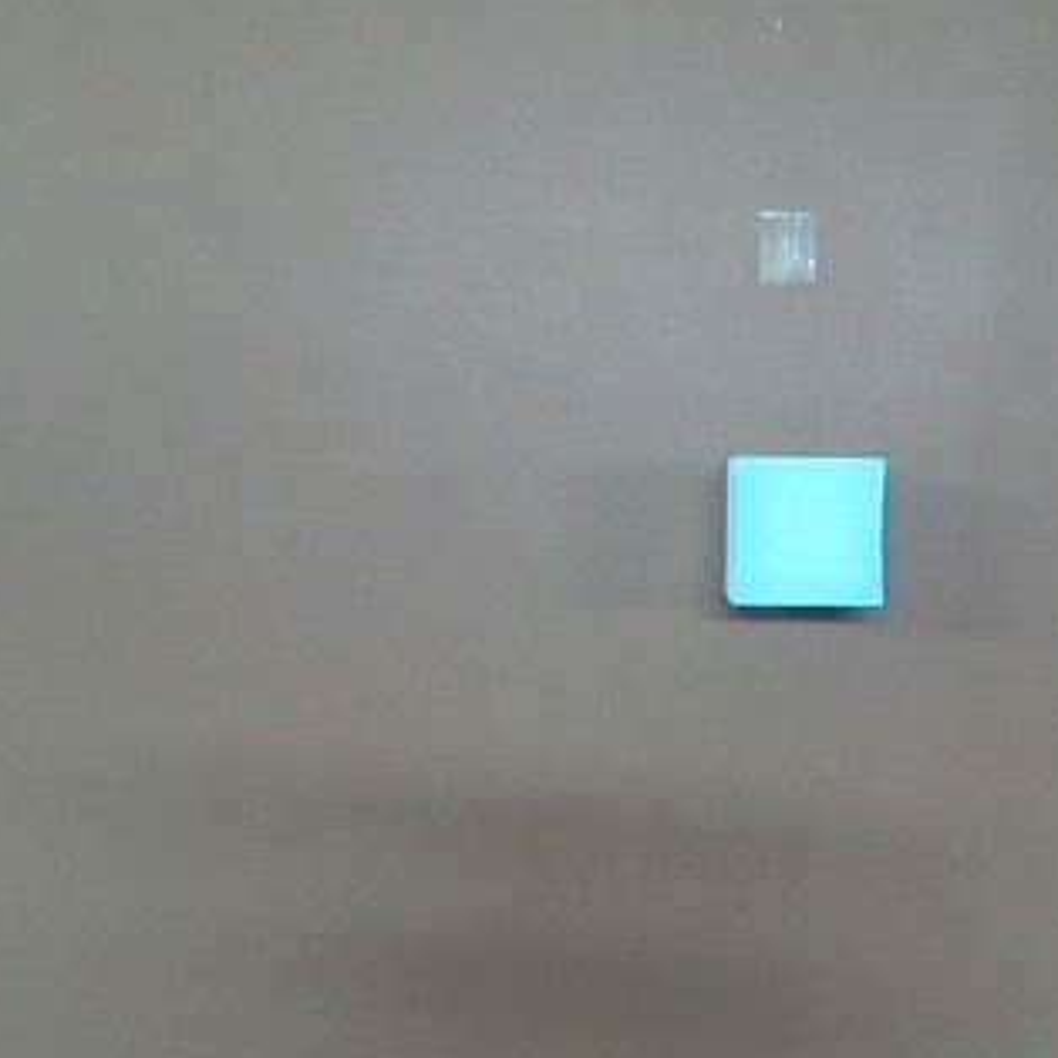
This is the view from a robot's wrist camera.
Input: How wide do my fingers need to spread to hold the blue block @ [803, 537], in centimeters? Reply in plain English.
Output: Measured across, the blue block @ [803, 537] comes to 6.5 centimeters.
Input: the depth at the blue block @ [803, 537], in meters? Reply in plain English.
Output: The blue block @ [803, 537] is at a depth of 0.533 meters.
